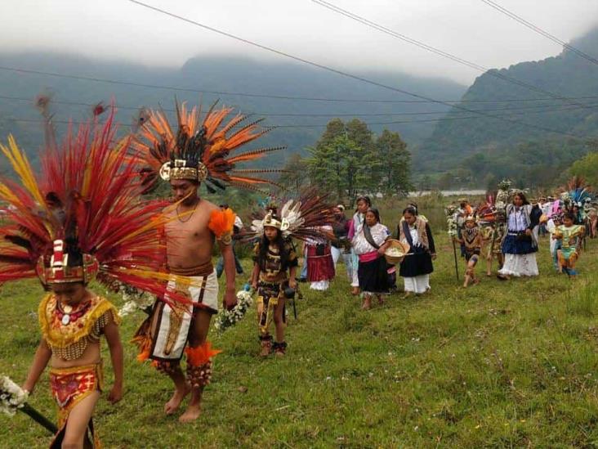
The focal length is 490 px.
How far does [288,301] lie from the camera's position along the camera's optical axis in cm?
943

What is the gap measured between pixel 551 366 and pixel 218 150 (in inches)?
149

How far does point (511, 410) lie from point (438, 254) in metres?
11.9

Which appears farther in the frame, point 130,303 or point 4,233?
point 130,303

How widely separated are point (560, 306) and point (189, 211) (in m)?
5.19

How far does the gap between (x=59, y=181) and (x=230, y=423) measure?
8.42 feet

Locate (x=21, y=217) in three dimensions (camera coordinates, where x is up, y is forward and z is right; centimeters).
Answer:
(4, 310, -177)

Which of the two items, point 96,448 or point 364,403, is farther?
point 364,403

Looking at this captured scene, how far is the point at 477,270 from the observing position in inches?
460

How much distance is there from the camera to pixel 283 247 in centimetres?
636

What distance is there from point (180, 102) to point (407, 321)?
4.30m

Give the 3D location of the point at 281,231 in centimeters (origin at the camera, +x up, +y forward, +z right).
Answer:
(-9, 641, -23)

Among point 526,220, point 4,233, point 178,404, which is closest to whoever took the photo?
point 4,233

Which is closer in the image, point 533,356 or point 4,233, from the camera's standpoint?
point 4,233

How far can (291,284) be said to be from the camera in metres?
6.18

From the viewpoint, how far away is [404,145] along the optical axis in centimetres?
5153

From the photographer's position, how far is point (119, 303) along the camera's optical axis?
10203 millimetres

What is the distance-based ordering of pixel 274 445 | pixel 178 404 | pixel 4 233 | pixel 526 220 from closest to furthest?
1. pixel 4 233
2. pixel 274 445
3. pixel 178 404
4. pixel 526 220

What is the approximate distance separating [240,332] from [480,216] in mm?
6400

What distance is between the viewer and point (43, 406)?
194 inches

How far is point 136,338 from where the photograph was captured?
182 inches

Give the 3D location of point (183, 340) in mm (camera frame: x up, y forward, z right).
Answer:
(-1046, 4387, -1042)

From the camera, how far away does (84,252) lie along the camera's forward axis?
3094 millimetres
